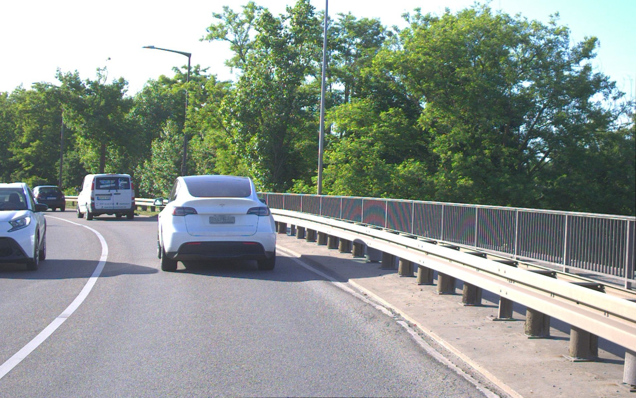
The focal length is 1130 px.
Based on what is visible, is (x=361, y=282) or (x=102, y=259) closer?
(x=361, y=282)

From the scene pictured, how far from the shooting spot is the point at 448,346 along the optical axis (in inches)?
417

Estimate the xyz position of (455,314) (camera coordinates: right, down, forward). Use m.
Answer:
(1.54, 1.31, 12.52)

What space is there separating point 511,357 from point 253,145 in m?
38.2

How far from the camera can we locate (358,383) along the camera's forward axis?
888 cm

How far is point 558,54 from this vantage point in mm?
43251

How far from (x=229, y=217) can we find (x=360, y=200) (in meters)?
16.1

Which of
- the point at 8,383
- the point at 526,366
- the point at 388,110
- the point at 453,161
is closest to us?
the point at 8,383

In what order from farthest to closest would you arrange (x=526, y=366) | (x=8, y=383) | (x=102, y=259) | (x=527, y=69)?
(x=527, y=69) > (x=102, y=259) > (x=526, y=366) > (x=8, y=383)

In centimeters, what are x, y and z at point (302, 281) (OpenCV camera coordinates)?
(-21, 133, 1756)

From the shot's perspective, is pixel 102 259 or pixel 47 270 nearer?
pixel 47 270

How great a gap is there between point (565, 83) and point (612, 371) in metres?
32.2

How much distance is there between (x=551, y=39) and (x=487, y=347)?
32.2m

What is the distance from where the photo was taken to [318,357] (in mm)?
10043

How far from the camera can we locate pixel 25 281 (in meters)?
17.5

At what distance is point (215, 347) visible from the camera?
34.5 feet

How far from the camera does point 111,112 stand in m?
64.4

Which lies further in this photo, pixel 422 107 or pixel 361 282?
pixel 422 107

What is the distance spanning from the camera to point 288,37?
4642cm

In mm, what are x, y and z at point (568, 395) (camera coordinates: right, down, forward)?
(1746, 1376, 7829)

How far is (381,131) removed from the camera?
131ft

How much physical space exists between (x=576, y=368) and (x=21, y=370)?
446cm

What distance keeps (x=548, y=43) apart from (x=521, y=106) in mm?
3471
